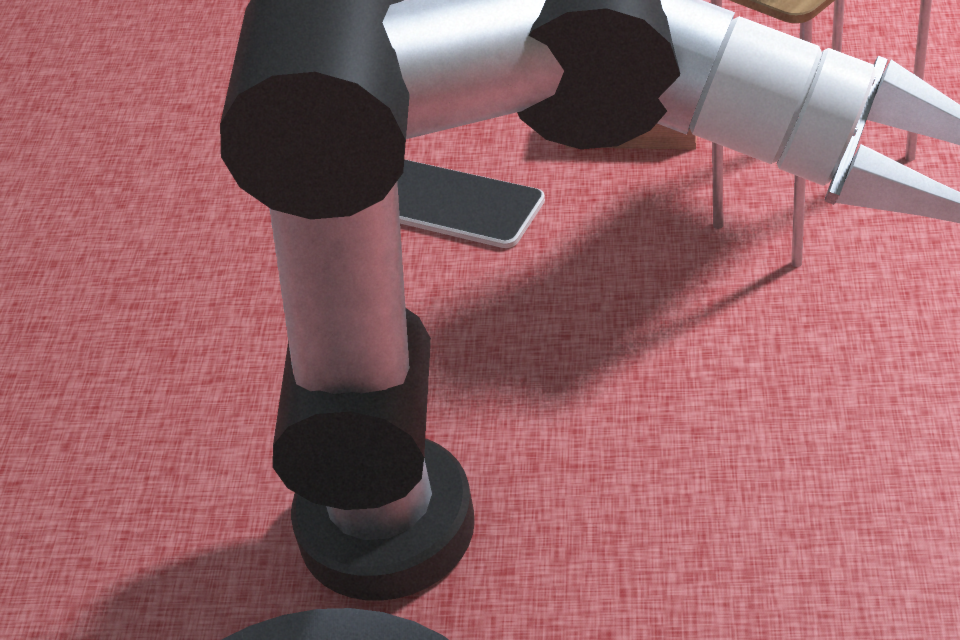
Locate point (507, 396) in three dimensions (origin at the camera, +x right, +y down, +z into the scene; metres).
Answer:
(0.020, 0.055, 1.099)

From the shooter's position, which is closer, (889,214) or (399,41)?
(399,41)

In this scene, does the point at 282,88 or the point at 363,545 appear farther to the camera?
the point at 363,545

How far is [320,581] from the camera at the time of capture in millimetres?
996

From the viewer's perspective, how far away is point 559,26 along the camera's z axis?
0.778 meters

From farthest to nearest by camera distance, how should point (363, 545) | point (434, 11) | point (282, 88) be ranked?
point (363, 545), point (434, 11), point (282, 88)

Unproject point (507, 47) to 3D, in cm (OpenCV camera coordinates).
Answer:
(1.4, -13.8, 77.7)

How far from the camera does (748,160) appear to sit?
1.253 m

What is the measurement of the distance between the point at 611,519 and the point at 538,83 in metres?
0.338

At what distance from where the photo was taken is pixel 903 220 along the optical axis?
1.182 metres

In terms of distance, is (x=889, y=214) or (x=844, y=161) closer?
(x=844, y=161)

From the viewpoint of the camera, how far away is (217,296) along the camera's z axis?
121.1cm

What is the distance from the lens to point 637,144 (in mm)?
1278

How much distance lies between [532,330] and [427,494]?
20.1 cm

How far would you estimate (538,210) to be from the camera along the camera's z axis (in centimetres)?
123.6

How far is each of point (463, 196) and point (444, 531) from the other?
0.361 m

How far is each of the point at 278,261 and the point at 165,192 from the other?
507 millimetres

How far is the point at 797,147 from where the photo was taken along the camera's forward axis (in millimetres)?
800

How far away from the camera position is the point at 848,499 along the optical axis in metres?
1.000

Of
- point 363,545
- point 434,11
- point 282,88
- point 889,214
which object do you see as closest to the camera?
point 282,88

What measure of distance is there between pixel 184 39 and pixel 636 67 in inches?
30.94

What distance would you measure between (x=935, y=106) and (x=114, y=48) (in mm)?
905

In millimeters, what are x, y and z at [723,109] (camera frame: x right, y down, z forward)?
(127, -110, 802)
